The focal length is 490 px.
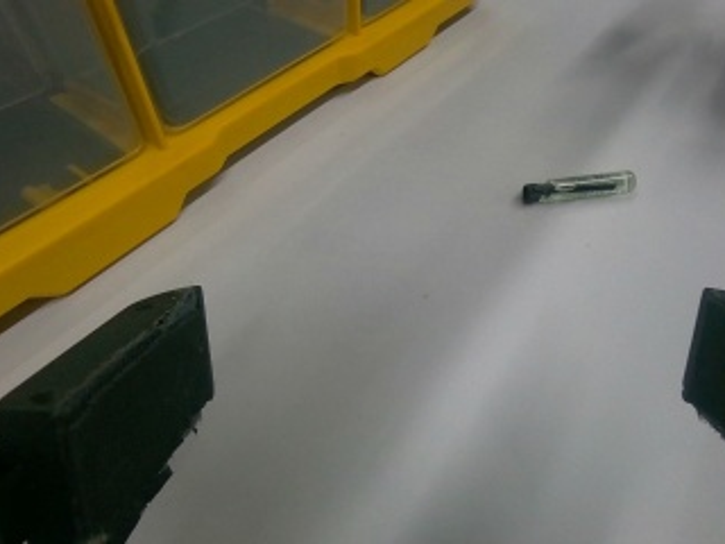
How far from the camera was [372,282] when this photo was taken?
188 millimetres

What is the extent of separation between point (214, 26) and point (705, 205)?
8.82 inches

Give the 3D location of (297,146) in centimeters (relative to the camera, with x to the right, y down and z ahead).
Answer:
(-3.0, -6.0, 23.9)

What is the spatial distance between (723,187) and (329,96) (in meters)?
0.203

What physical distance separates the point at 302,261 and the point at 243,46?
93 millimetres

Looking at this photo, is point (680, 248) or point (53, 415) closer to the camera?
point (53, 415)

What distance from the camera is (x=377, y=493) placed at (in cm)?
14.1

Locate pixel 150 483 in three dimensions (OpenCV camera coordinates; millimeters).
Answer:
(-30, 30, 73)

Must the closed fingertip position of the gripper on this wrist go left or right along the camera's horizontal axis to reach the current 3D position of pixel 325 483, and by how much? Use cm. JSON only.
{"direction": "left", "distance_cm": 3.0}

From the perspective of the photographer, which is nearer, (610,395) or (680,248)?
(610,395)

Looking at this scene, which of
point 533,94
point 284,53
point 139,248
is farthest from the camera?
point 533,94

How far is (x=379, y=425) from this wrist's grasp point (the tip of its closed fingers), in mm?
59

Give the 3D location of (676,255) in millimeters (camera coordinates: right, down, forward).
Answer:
(131, -7, 195)

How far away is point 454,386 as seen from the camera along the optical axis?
16.0 cm

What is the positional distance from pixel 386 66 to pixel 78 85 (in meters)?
0.162

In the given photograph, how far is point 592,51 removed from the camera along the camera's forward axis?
0.301 metres

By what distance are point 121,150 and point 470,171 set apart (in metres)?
0.144

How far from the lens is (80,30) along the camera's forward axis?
155 mm

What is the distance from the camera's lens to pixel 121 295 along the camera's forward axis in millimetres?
185

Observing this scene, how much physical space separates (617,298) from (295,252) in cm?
12.6

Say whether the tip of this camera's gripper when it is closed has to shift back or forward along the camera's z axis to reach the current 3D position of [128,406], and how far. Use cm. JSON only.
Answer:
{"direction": "back", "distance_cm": 4.5}

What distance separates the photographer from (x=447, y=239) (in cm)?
20.1

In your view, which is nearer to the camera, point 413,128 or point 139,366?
point 139,366

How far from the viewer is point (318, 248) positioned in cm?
19.8

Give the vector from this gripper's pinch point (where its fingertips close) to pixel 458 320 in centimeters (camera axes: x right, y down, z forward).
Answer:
(1.6, 1.0, 6.4)

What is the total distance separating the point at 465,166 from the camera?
23.0 cm

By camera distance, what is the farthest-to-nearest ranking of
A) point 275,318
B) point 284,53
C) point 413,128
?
point 413,128 → point 284,53 → point 275,318
